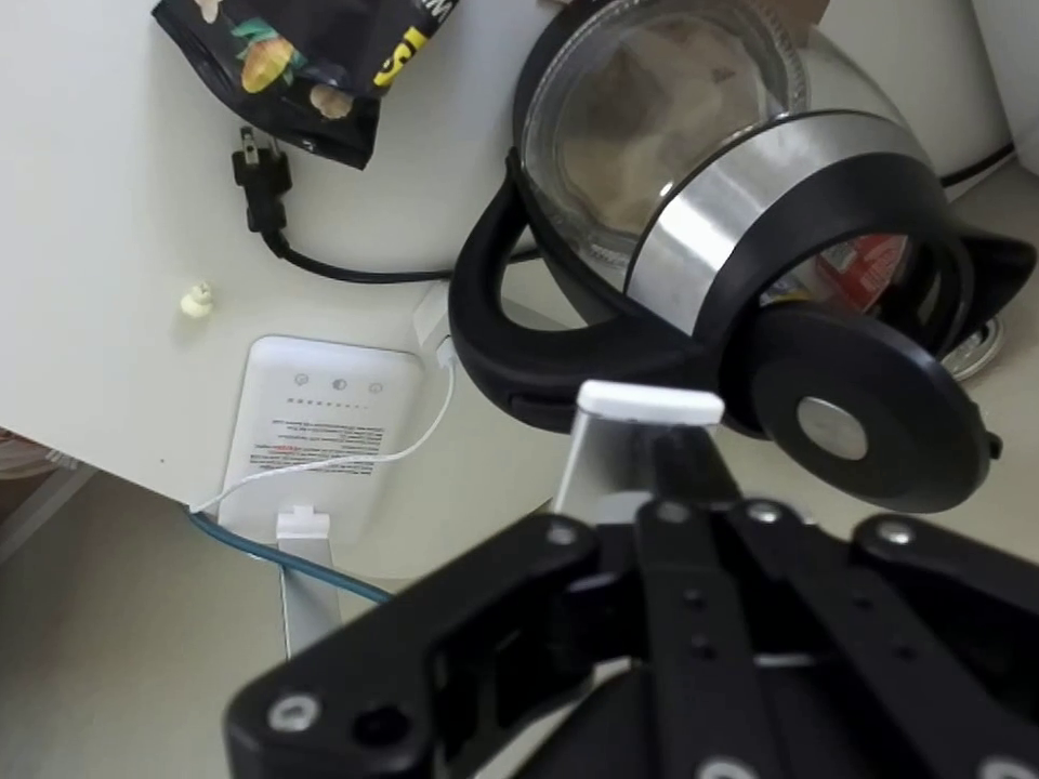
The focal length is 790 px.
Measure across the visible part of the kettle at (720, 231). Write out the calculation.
True span ≈ 23.6 cm
Edges: (503, 181), (1011, 298)
Apparent span = √((1011 − 503)² + (298 − 181)²) = 521 px
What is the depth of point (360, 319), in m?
0.492
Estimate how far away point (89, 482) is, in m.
1.347
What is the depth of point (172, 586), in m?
1.009
